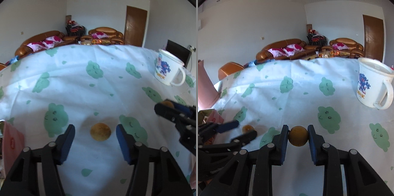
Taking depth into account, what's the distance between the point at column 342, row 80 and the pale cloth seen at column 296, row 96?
About 14.3 cm.
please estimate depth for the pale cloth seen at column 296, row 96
About 23.8 cm.
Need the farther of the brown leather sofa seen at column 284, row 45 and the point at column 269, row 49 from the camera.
The brown leather sofa seen at column 284, row 45.
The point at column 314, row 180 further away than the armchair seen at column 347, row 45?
No.
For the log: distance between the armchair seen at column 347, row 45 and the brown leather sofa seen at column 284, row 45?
About 220.7 cm.
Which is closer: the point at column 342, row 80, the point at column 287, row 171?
The point at column 287, row 171.
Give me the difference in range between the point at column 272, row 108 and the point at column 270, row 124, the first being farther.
About 3.9 cm.
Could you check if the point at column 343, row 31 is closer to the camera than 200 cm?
No.
